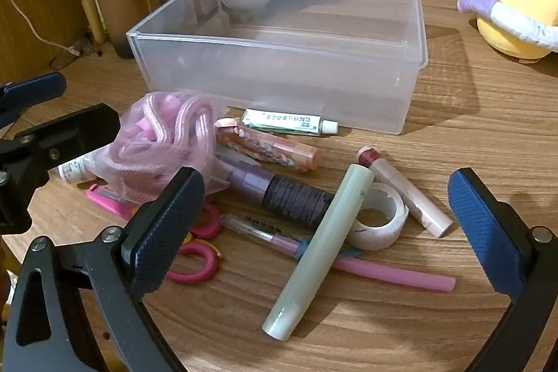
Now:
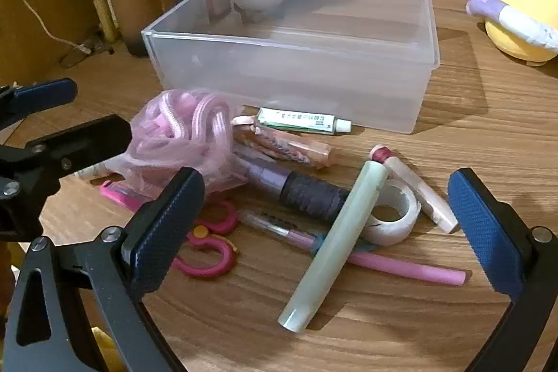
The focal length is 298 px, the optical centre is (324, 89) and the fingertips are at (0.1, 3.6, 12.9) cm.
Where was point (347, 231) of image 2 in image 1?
[331, 235]
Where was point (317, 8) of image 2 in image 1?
[305, 7]
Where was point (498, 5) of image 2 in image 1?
[490, 2]
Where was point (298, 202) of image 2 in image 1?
[282, 206]
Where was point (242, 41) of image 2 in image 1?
[228, 42]
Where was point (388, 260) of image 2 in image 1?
[374, 266]
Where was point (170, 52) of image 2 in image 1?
[155, 54]
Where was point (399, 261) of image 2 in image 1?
[386, 267]
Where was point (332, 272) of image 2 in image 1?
[317, 278]
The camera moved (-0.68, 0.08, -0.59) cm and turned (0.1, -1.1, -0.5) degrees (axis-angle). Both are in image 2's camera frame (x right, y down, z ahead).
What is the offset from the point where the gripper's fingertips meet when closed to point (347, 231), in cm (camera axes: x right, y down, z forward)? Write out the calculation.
Match in image 1: (331, 235)
Lens distortion: too large to triangulate
Depth by eye ≈ 14.6 cm
Right of the camera ≈ 1.2 cm
Down from the camera ≈ 7.6 cm
Offset = (right, down, depth) - fingertips = (1.2, 7.6, 14.6) - (0.1, 3.6, 12.9) = (1.1, 4.0, 1.7) cm
Would the fingertips close on that exact spot? no
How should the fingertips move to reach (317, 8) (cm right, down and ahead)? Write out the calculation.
Match in image 1: (305, 7)
Lens distortion: small
Without the rotation = (305, 7) rotated by (-0.1, 1.1, 0.5) degrees = (311, 8)
Parallax in x = 311 - 317 = -6 px, too small to triangulate
Depth by eye ≈ 35.7 cm
Right of the camera ≈ -0.9 cm
Down from the camera ≈ -9.9 cm
Offset = (right, down, depth) - fingertips = (-0.9, -9.9, 35.7) - (0.1, 3.6, 12.9) = (-1.0, -13.5, 22.8) cm
Would the fingertips close on that exact spot? no
